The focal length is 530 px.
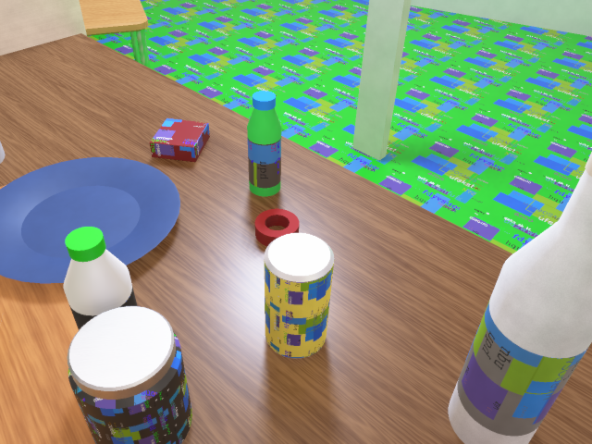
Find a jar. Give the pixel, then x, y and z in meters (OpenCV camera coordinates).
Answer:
(130, 378), at (-0.121, 0.115, 0.388)

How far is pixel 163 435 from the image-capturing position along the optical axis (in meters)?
0.436

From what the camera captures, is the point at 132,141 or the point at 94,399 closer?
the point at 94,399

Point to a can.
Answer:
[297, 294]

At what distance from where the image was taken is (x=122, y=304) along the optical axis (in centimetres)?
47.1

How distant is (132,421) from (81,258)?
136 millimetres

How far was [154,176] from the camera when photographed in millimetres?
763

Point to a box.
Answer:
[179,140]

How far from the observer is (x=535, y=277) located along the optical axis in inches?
14.21

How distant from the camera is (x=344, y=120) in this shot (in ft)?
7.075

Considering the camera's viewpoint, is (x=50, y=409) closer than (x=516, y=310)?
No

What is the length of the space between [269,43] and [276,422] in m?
2.539

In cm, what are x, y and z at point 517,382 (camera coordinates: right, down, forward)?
(17.0, 12.3, 40.5)

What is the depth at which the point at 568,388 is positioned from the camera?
1.744 feet

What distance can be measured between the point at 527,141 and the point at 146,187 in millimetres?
1757

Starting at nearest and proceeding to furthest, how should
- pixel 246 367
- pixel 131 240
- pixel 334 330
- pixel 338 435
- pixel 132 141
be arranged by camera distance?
pixel 338 435 → pixel 246 367 → pixel 334 330 → pixel 131 240 → pixel 132 141

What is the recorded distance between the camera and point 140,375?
39.1 cm

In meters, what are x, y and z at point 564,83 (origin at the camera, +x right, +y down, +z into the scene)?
(1.266, -0.652, 2.490)

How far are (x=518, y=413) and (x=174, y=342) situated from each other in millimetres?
282

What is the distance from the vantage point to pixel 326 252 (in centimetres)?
49.6
